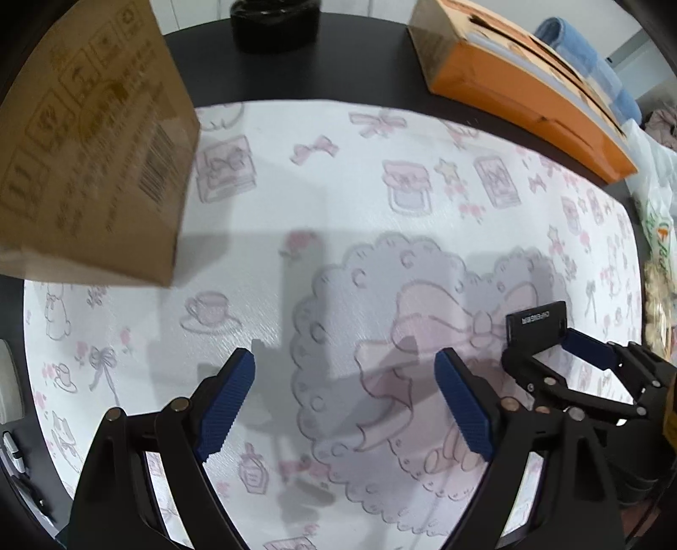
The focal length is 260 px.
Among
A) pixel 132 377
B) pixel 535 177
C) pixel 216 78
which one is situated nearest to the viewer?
pixel 132 377

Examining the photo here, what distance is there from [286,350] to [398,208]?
9.9cm

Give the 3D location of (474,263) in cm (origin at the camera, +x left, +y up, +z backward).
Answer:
(-8.2, 1.0, -14.6)

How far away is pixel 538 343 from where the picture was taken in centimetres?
13.7

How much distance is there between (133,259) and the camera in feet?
0.262

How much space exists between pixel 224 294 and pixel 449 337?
0.126m

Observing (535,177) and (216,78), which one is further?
(535,177)

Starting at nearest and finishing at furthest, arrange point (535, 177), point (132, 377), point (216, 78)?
1. point (132, 377)
2. point (216, 78)
3. point (535, 177)

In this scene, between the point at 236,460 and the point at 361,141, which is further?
the point at 361,141

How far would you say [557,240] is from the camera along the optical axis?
163 millimetres

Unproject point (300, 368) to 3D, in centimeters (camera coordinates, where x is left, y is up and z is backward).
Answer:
(2.1, -4.5, -12.6)

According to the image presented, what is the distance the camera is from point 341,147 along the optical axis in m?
0.145

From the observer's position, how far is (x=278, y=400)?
0.122 metres

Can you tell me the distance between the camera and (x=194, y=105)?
5.38 inches

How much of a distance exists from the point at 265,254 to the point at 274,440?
0.101 metres

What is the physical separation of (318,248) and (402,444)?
0.121 meters

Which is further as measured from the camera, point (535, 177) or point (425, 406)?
point (535, 177)

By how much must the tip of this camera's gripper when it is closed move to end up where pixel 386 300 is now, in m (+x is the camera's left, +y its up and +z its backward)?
(-0.023, 0.024, -0.005)

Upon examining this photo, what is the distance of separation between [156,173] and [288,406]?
0.130m

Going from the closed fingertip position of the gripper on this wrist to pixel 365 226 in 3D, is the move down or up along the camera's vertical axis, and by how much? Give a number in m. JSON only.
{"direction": "up", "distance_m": 0.064}

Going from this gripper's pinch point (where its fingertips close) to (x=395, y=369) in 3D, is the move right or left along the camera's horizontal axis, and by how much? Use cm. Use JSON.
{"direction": "right", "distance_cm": 2.9}

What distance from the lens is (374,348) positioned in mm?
132

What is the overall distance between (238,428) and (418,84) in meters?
0.273

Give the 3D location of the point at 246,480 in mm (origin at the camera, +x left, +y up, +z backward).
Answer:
(56, -117, -112)

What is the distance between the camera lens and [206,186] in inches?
5.15

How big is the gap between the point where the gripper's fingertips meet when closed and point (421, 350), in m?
0.044

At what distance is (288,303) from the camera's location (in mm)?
129
